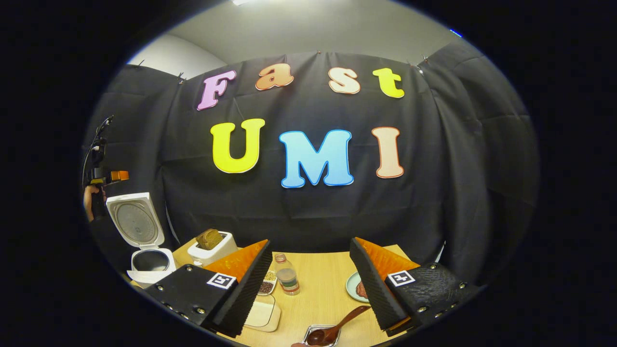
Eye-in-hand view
> Estimate the distance between the camera and the spot at pixel <221, 122>. (Unit: m) Use a full sentence.
In this image, the depth of the spot at pixel <221, 122> is roughly 0.765m.
> Tell me by how much the spot at pixel <214, 214> is farther from the camera than the spot at pixel <300, 258>. (Unit: m) Use a full sentence.
Relative to the spot at pixel <300, 258>, the spot at pixel <214, 214> is further back by 0.148m.
> Report the depth value at the spot at pixel <313, 197>. (Unit: m) Use a full sentence.
Along the camera's viewing axis, the spot at pixel <313, 197> is 0.768m out.
> What distance is the spot at pixel <253, 77> from the camera at? (Unit: m) Use a full sentence.
In camera coordinates, the spot at pixel <253, 77> has a depth of 0.767m.
> So how far away from us is the spot at pixel <183, 162> in this picture? (Unit: m) Use a full sentence.
From the lens, the spot at pixel <183, 162> is about 0.711m away.
> Depth to the spot at pixel <250, 236>, please. (Unit: m) Use a full sentence.
The estimated depth of the spot at pixel <250, 236> from the camera is 0.777m.
> distance from the spot at pixel <214, 214> to the spot at pixel <250, 236>? (Unit: m) Use a full sentence.
The estimated distance from the spot at pixel <250, 236> to the spot at pixel <214, 214> is 0.266m.
